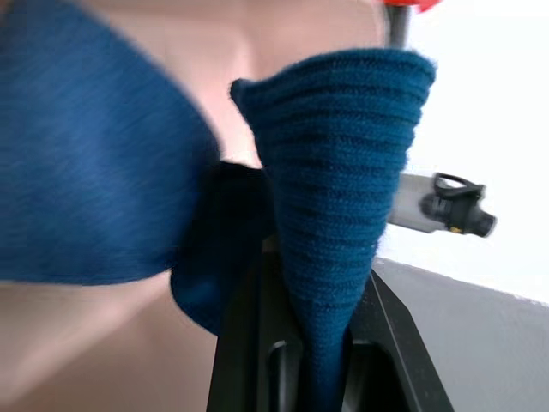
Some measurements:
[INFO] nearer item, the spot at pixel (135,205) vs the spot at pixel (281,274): spot at pixel (281,274)
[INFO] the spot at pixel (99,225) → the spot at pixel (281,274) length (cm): 5
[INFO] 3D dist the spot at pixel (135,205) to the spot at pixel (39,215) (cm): 2
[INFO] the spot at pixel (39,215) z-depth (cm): 8
